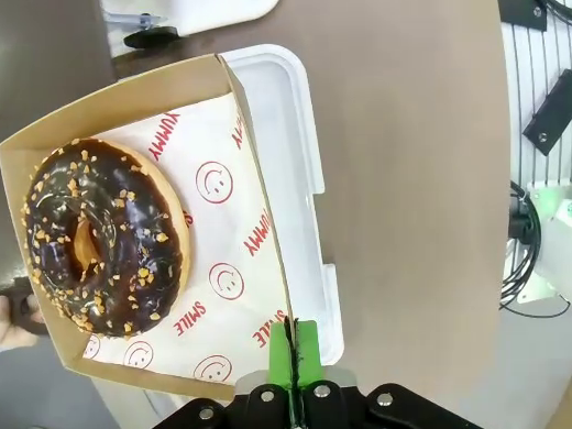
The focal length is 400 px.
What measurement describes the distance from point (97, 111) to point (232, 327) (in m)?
0.105

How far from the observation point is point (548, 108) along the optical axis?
547 mm

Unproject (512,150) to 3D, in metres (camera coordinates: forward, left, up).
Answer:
(0.597, -0.384, 0.111)

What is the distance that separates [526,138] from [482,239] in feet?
0.721

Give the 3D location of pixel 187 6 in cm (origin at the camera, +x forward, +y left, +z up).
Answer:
(40.1, 10.8, 23.8)

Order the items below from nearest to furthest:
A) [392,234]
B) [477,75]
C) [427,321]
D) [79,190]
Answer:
[79,190] → [477,75] → [392,234] → [427,321]

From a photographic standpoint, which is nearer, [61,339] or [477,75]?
[61,339]

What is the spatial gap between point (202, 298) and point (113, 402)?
2360 mm

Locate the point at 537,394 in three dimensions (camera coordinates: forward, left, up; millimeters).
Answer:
(1727, -1404, -960)

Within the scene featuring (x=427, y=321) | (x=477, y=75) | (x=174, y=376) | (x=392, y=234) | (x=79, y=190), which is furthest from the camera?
(x=427, y=321)

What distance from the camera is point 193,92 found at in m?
0.141

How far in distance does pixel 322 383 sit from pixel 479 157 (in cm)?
44.4

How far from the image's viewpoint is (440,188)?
1.588 ft

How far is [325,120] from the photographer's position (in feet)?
1.516

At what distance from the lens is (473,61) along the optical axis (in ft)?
1.377

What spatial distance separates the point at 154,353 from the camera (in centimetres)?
17.0

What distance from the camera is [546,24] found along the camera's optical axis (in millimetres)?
495

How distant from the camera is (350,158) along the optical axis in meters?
0.477

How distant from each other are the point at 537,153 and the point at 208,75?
0.652m

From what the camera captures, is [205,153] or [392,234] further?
[392,234]

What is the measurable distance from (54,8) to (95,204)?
0.213 meters

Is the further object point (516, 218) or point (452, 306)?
point (516, 218)

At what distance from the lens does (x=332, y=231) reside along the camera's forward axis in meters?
0.515
